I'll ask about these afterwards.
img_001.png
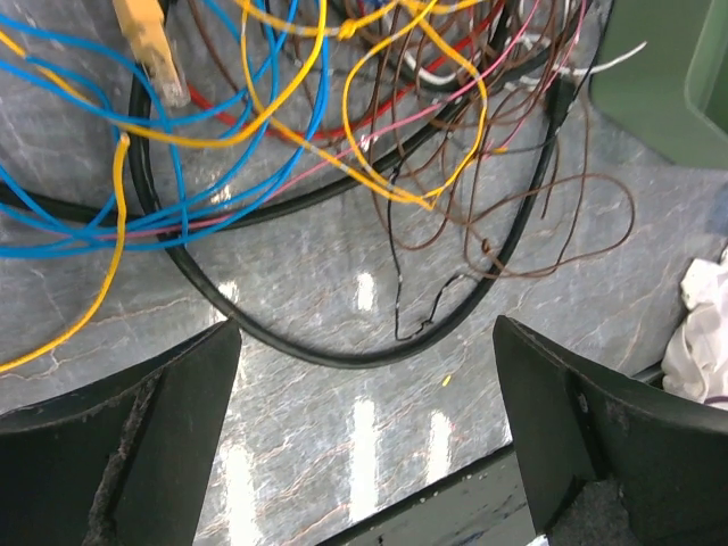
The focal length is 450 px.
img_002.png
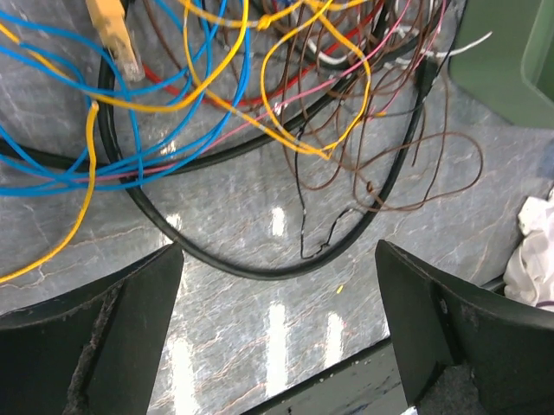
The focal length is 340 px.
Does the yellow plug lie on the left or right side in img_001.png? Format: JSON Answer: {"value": "left"}
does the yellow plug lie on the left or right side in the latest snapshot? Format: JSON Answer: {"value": "left"}
